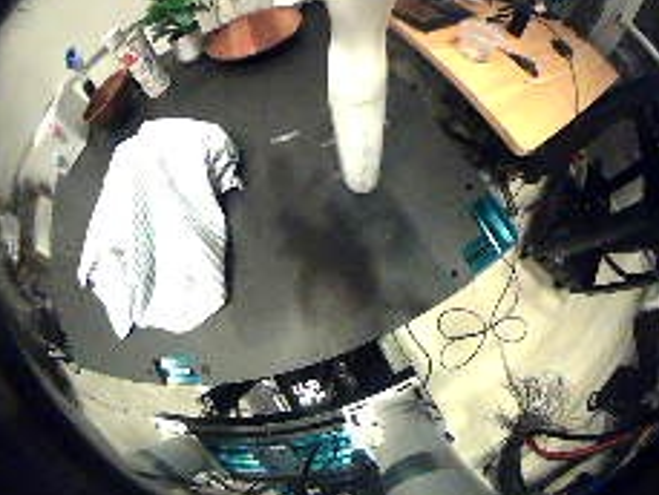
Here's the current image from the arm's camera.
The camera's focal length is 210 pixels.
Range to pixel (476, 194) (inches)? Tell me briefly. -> Pixel (476, 194) lies at roughly 11 inches from the camera.
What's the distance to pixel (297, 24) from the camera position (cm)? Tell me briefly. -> Relative to the camera, pixel (297, 24) sits at a depth of 33 centimeters.
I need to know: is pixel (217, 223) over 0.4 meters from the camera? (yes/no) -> No.
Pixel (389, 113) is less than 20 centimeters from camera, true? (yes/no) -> No.
